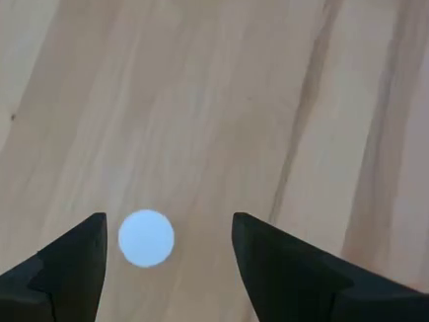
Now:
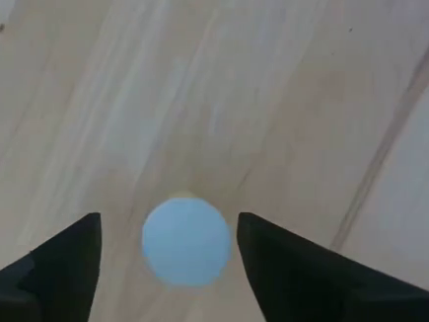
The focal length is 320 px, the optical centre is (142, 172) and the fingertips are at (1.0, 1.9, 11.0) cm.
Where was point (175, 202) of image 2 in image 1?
[138, 216]
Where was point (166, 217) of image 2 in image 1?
[137, 229]
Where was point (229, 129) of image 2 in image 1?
[178, 169]
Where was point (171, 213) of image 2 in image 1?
[139, 226]
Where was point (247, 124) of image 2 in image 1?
[189, 164]
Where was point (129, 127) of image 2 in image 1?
[107, 178]
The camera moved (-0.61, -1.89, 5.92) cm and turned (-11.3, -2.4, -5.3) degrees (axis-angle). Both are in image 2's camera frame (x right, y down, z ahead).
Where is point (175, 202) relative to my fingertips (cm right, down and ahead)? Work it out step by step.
In image 1: (138, 216)
Lens distortion: small
Corrected for the turn = (138, 216) rotated by (11.3, 2.4, 5.3) degrees = (150, 153)
Disparity in y = 153 - 202 = -49 px
Pixels from centre = 153 - 172 = -19 px
Depth = (focal length * move down - pixels from centre * move ahead) / disparity = (320 * (-1.89) - (-19) * 5.92) / (-49) = (-604.8 - (-112.48)) / (-49) = -492.32 / (-49) = 10.0 cm
Right of the camera = (x - centre x) * depth / focal length = (175 - 142) * 10.0 / 320 = 1.0 cm
Down from the camera = (y - centre y) * depth / focal length = (202 - 172) * 10.0 / 320 = 0.9 cm
Offset = (right, down, depth) - fingertips = (1.0, 0.9, 10.0) - (1.0, 1.9, 11.0) = (0.0, -1.0, -1.0) cm
Between the fingers? maybe
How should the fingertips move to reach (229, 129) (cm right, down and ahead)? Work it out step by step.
In image 1: (178, 169)
Lens distortion: small
Corrected for the turn = (178, 169) rotated by (11.3, 2.4, 5.3) degrees = (196, 109)
Disparity in x = 196 - 229 = -33 px
Pixels from centre = 196 - 142 = 54 px
Depth = (focal length * move right - pixels from centre * move ahead) / disparity = (320 * (-0.61) - 54 * 5.92) / (-33) = (-195.2 - 319.68) / (-33) = -514.88 / (-33) = 15.6 cm
Right of the camera = (x - centre x) * depth / focal length = (229 - 142) * 15.6 / 320 = 4.2 cm
Down from the camera = (y - centre y) * depth / focal length = (129 - 172) * 15.6 / 320 = -2.1 cm
Offset = (right, down, depth) - fingertips = (4.2, -2.1, 15.6) - (1.0, 1.9, 11.0) = (3.2, -4.0, 4.6) cm
Between the fingers? no
